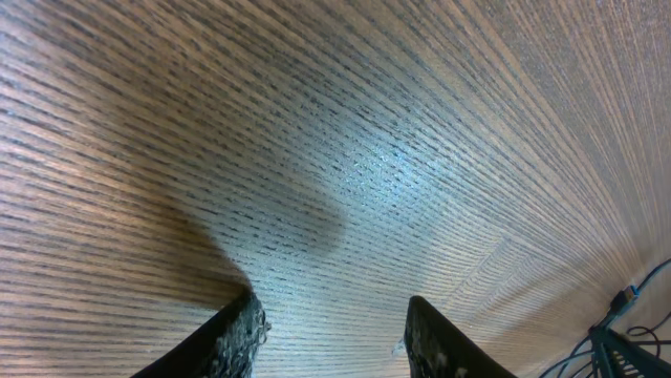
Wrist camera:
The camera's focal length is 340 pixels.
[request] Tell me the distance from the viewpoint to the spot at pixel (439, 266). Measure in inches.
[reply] 5.4
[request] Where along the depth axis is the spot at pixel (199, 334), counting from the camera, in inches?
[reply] 2.6
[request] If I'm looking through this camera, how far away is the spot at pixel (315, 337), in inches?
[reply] 4.8
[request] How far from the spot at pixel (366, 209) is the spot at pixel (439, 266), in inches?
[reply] 2.2
